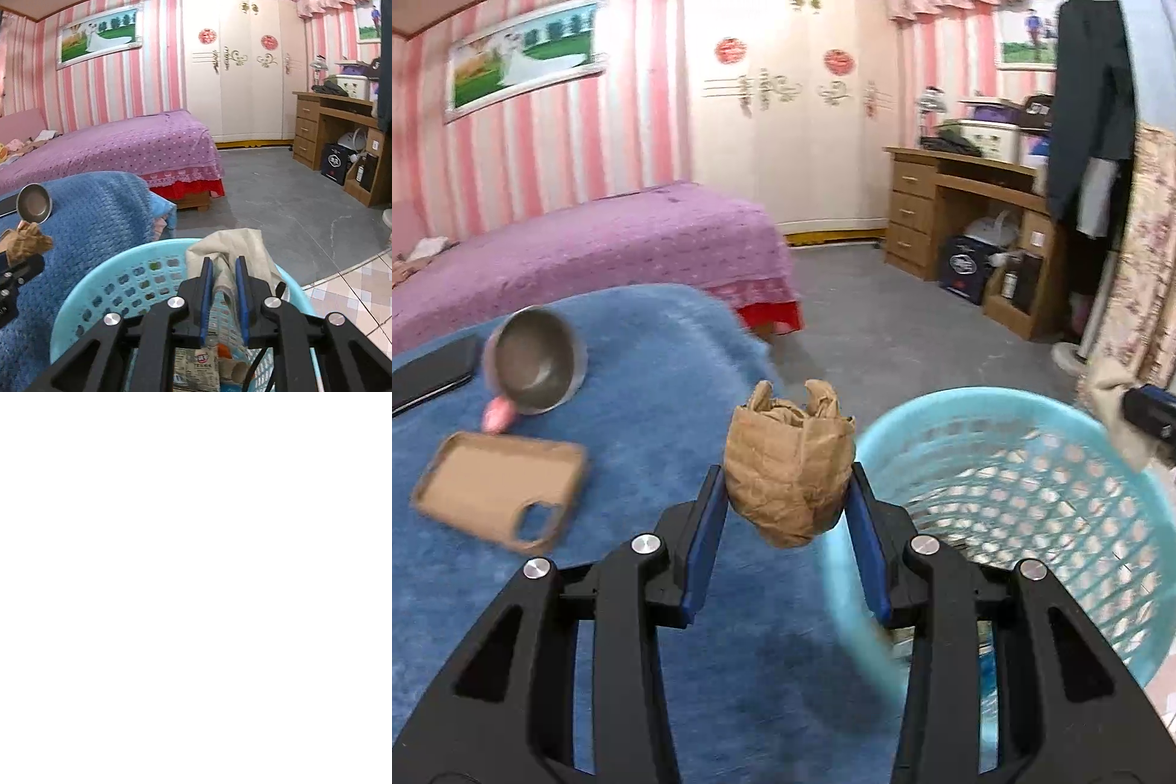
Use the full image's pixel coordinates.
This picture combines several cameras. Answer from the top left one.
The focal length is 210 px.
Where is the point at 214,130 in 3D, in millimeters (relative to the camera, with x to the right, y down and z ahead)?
(205, -769, 2387)

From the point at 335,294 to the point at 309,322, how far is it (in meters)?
0.809

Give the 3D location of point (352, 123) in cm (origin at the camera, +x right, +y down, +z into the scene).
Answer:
(133.3, -67.2, 137.5)

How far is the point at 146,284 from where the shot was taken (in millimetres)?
257

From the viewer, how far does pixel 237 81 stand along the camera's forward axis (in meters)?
2.144

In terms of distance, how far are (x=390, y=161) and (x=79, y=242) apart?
162.8 centimetres

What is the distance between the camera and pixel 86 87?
242.7cm

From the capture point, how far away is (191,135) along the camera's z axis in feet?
3.362

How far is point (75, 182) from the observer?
450mm

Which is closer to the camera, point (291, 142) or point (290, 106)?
point (290, 106)

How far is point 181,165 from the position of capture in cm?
106.0

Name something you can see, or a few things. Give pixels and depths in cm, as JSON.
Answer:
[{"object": "pale beige crumpled wrapper", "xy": [256, 248], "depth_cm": 12.5}, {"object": "printed packet", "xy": [198, 369], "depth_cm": 23.3}, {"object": "basket", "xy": [99, 290], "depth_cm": 21.1}, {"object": "purple bed", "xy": [102, 150], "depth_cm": 99.6}]

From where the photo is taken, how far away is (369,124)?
37.94 inches

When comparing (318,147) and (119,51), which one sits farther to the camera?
(119,51)

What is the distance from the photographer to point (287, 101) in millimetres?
2284

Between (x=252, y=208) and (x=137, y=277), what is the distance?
1082 millimetres

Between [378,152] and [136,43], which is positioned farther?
[136,43]

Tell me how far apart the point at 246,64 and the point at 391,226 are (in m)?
2.196
